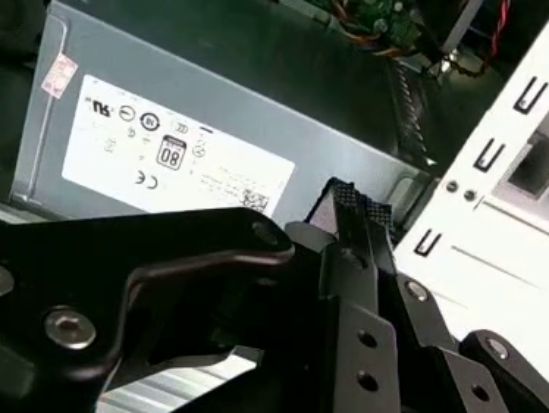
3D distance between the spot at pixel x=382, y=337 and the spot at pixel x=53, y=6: 15.7 centimeters
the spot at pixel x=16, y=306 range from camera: 7.2 centimeters
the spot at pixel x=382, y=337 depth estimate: 9.3 centimeters
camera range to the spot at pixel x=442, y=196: 19.2 centimeters
